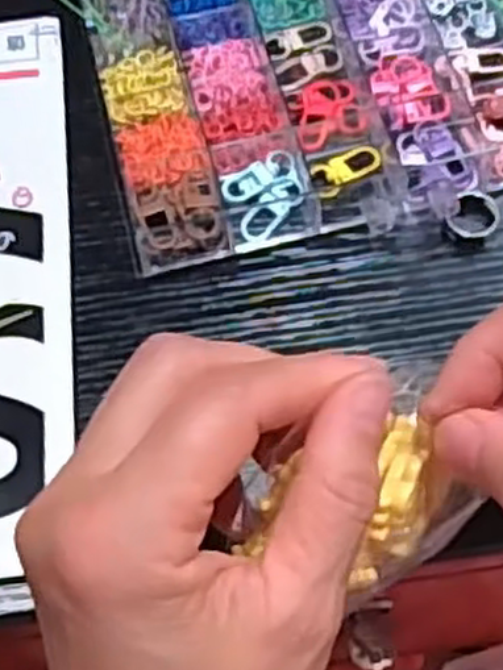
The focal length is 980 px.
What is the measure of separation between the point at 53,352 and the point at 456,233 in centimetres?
15.7

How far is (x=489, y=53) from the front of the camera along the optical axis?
40.9 centimetres

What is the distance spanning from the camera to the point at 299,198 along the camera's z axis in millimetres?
382

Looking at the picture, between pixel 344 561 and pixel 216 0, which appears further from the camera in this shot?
pixel 216 0

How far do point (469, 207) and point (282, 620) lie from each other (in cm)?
20.4

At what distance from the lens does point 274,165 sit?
386 mm

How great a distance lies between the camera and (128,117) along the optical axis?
39.8 cm

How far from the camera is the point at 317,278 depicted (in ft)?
1.222

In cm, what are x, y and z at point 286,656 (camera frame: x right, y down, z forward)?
(0.8, 7.3, 22.2)

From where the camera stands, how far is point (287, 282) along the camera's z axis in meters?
0.371

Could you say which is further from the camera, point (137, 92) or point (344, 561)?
point (137, 92)

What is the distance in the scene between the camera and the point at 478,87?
403 mm

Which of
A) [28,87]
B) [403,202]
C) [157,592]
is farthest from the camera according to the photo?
[28,87]

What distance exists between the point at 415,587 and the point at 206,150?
0.259 metres

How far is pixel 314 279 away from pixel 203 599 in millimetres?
175

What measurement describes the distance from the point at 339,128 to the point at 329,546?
213 millimetres

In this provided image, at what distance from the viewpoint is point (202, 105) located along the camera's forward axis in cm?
40.1

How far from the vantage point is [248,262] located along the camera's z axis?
0.375 metres

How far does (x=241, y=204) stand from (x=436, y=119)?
8.6 centimetres

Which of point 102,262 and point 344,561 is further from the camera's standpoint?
point 102,262

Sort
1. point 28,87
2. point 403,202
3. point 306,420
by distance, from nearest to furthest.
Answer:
point 306,420 → point 403,202 → point 28,87

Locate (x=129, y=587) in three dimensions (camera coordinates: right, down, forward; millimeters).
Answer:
(-26, 54, 208)

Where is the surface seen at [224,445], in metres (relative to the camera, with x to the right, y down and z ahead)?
(-0.006, 0.025, 0.221)
